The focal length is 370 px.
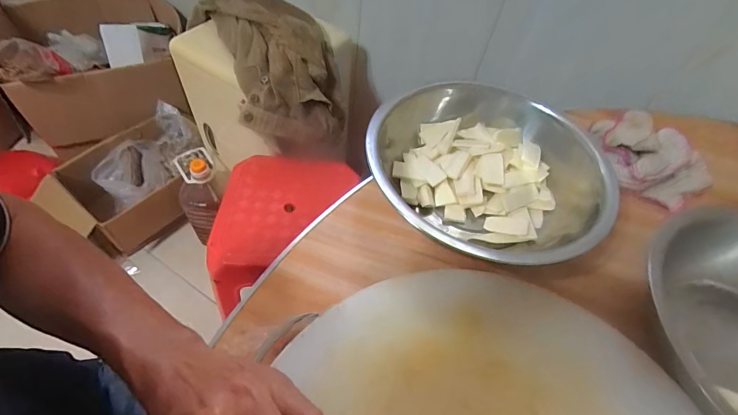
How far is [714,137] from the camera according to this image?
0.579 metres

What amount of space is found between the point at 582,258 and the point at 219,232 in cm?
62.0

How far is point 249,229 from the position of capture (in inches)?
28.44

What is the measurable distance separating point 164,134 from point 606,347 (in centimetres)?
134.3

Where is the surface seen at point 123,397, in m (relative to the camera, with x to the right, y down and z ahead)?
(-0.259, 0.201, 0.389)

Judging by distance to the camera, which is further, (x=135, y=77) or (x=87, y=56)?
(x=87, y=56)

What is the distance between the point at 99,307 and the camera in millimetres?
302

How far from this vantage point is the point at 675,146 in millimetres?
522

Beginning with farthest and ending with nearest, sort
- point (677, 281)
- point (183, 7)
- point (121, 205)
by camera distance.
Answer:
point (183, 7), point (121, 205), point (677, 281)

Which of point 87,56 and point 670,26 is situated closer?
point 670,26

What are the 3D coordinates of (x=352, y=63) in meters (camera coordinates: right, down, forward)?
(-0.043, -0.369, 0.943)

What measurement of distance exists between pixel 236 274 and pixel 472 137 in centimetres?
50.7

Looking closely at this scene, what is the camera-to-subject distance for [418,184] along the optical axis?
1.525ft

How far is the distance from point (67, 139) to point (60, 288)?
3.925ft

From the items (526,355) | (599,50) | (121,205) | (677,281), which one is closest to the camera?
(526,355)

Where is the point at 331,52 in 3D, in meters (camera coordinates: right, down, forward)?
(-0.085, -0.353, 0.841)

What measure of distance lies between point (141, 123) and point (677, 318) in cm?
142.7

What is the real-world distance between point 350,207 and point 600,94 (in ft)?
2.060

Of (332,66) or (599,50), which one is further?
(332,66)

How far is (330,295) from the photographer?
0.388m

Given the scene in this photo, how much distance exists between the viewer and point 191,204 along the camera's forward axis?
101.0cm

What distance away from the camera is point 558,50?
75.7 cm

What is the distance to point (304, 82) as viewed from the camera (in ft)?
2.564
